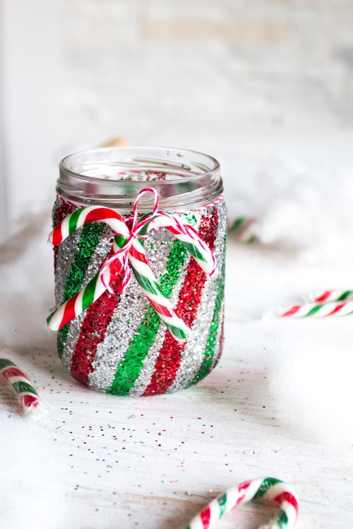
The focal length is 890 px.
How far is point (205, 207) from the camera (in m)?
0.426
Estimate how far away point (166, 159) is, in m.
0.472
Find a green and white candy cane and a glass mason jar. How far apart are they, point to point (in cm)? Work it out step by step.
Green and white candy cane: at (131, 256), depth ≈ 40.3 cm
Glass mason jar: at (129, 316), depth ≈ 42.3 cm
Gap across the image ≈ 2.9 cm
Depth gap = 42.3 − 40.3 = 2.0 cm
Distance = √(gap across the image² + depth gap²) = √(2.9² + 2.0²) = 3.5 cm
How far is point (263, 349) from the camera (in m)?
0.496
